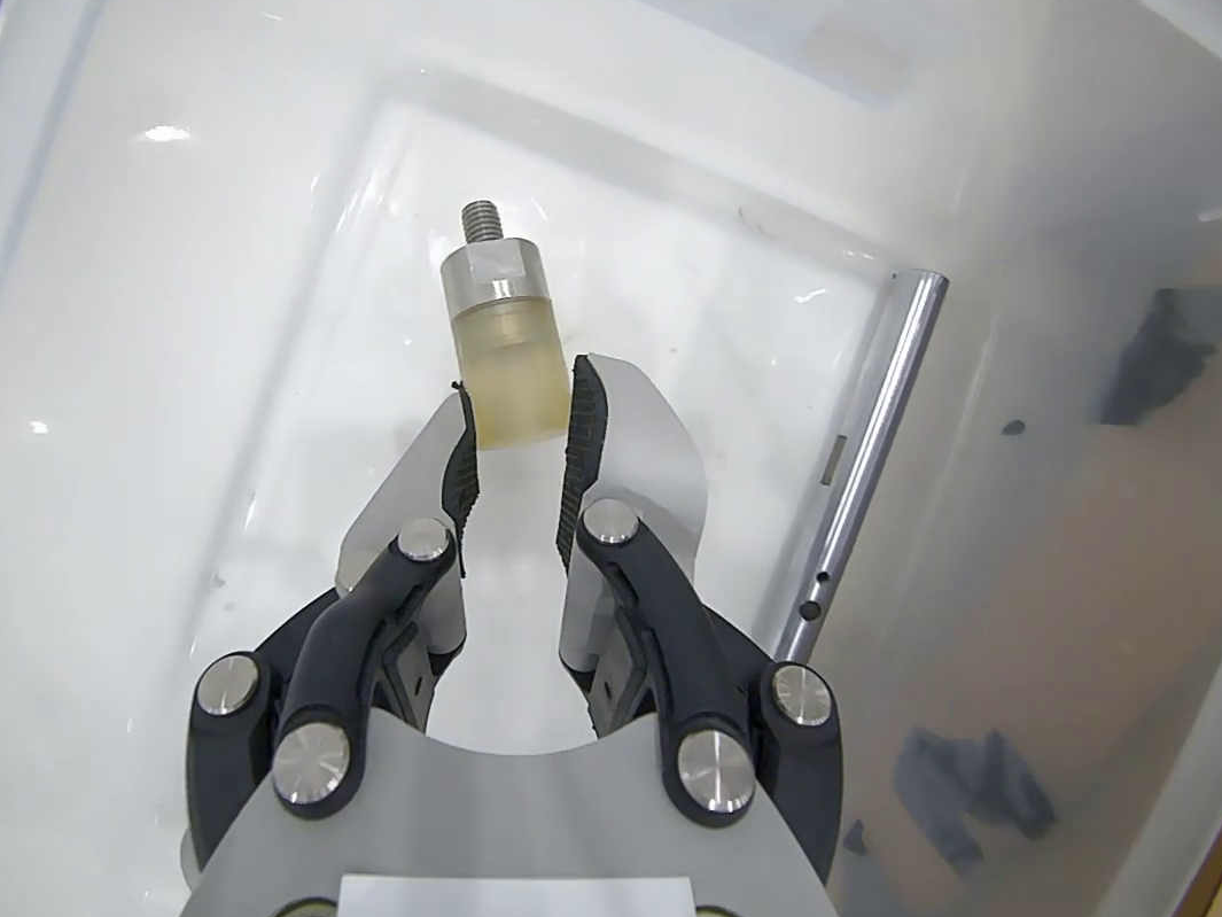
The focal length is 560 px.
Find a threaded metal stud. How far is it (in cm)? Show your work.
Pixel: (505, 339)
Edges: (471, 203), (531, 442)
Apparent size = √((531 − 471)² + (442 − 203)²) = 246 px
True size ≈ 5.7 cm
Distance = focal length × true size ÷ apparent size = 560 × 5.7 ÷ 246 = 13.0 cm
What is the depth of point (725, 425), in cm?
16.2
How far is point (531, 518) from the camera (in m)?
0.162
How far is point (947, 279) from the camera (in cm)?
15.2
